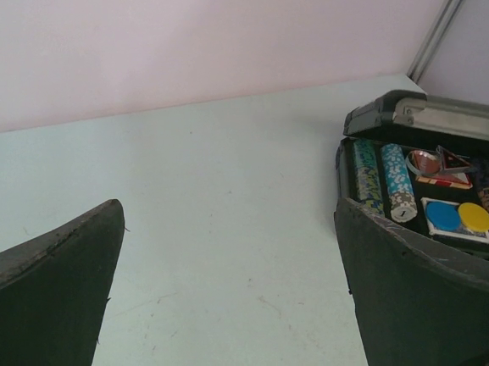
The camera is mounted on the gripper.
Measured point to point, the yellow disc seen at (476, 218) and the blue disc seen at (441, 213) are 2.1 inches apart.
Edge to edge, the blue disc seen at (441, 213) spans 2.0 inches.
